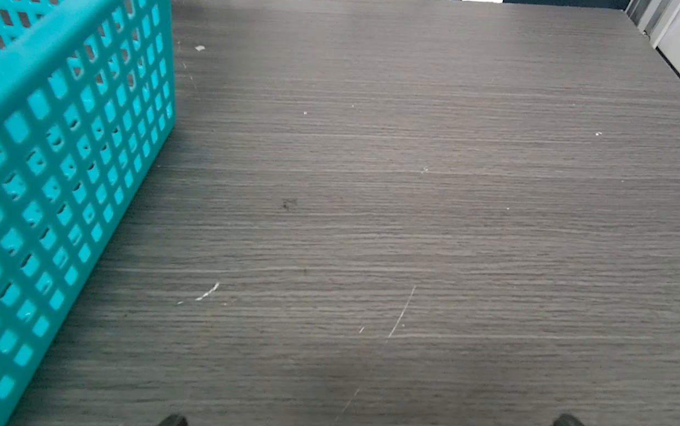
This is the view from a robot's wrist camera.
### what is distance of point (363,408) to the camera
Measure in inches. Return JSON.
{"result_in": 5.8}

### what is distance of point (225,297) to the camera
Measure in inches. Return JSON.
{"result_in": 7.1}

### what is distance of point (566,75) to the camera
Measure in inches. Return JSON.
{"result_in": 11.4}

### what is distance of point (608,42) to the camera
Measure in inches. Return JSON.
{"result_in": 12.7}

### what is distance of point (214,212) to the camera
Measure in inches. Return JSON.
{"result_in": 8.3}

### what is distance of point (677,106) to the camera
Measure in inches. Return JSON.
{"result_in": 10.4}

